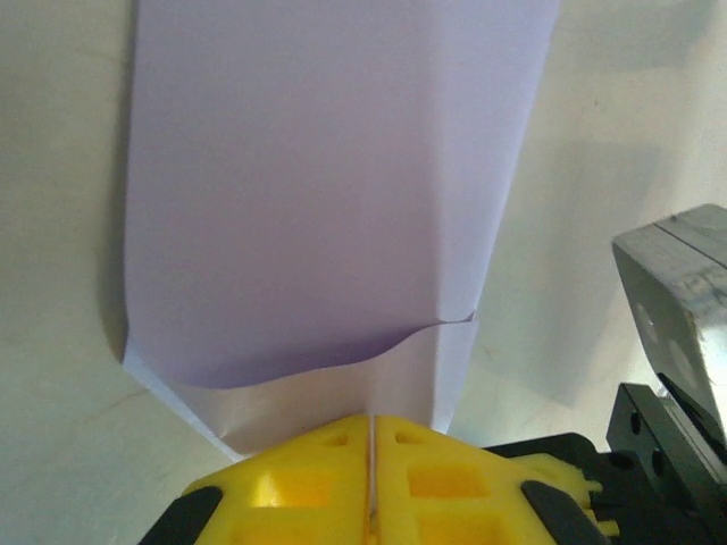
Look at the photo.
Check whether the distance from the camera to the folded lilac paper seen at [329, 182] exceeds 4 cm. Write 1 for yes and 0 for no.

1

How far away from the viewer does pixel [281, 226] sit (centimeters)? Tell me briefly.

Around 8.0 cm.

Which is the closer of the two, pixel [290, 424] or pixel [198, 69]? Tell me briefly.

Pixel [198, 69], it seems.

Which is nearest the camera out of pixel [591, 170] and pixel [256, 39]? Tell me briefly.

Closer: pixel [256, 39]

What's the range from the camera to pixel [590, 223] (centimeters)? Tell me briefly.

About 18.3 cm from the camera.

